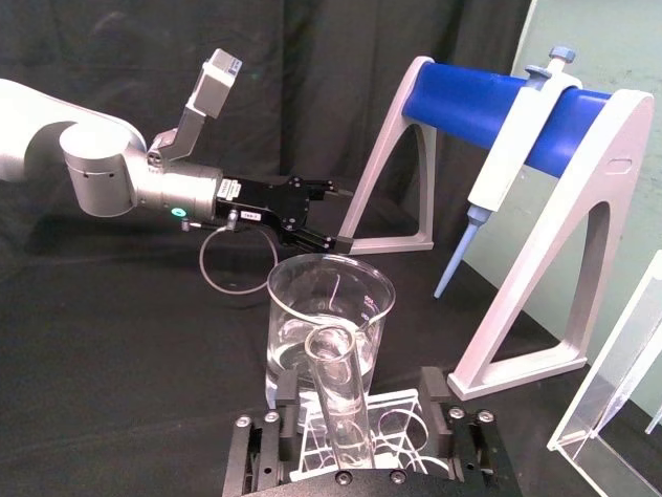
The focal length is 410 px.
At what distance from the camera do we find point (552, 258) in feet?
1.061

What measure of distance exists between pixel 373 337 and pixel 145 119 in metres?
0.699

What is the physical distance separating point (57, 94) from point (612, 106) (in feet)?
2.717

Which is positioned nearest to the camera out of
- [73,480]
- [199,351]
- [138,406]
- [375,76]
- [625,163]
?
[73,480]

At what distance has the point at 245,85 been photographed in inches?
31.31

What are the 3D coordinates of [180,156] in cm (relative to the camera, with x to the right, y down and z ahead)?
(-14.4, -8.8, 39.4)

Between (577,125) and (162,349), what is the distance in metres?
0.409

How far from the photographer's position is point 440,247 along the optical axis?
0.680 metres

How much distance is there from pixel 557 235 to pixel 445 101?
0.221m

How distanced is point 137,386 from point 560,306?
77.7 cm

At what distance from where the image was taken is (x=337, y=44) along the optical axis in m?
0.814

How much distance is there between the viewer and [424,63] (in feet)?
1.680

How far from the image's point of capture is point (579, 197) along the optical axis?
0.305 metres

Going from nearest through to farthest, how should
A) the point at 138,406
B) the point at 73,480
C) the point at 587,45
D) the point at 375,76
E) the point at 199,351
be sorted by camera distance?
the point at 73,480
the point at 138,406
the point at 199,351
the point at 587,45
the point at 375,76

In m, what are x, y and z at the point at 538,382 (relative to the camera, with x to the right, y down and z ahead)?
(0.202, 0.130, 0.398)

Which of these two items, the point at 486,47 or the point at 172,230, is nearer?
the point at 172,230

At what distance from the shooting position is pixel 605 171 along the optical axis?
0.990 ft

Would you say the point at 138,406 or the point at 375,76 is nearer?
the point at 138,406

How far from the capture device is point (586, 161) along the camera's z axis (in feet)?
0.974

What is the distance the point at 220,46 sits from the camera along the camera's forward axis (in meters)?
0.751

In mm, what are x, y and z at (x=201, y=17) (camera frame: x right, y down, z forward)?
(-228, -407, 721)

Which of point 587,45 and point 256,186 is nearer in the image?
point 256,186

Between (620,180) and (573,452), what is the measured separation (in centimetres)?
21.7
